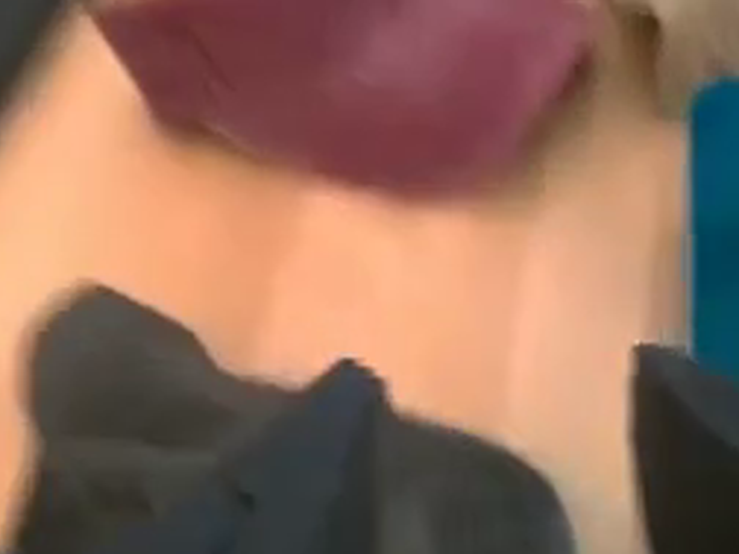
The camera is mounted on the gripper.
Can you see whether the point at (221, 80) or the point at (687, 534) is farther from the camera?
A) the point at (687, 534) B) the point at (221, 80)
B
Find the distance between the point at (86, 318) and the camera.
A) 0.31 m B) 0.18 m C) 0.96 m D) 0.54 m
A
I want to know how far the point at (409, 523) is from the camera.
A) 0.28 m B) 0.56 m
A
